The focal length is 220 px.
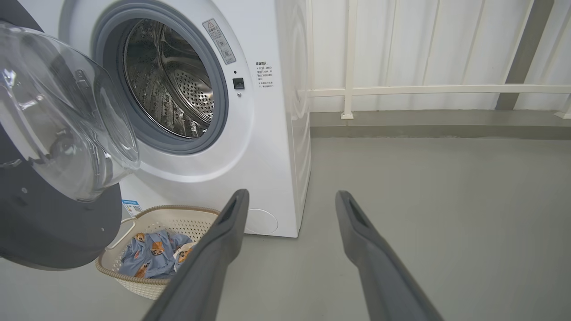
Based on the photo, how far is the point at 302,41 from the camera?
2.012 ft

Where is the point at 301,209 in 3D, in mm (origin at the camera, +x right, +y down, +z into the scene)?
(54, 157, 678)

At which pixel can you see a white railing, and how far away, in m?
(401, 89), 1.146 m

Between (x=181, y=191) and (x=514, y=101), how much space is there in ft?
5.408

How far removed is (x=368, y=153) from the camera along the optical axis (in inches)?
41.31

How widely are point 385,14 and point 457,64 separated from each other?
0.434 m

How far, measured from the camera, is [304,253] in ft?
2.005

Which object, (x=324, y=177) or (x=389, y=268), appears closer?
(x=389, y=268)

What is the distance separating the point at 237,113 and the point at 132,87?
33.3 centimetres

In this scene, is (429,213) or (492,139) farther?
(492,139)

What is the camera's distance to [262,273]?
576 mm

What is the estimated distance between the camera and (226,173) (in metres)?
0.554

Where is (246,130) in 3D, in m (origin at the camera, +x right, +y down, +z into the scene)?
(-0.084, -0.061, 0.497)

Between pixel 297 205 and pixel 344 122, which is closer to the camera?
pixel 297 205

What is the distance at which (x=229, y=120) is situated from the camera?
495 millimetres

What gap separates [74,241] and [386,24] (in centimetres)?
131.4

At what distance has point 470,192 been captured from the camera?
0.752 m

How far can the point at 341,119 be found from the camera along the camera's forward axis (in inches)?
49.34
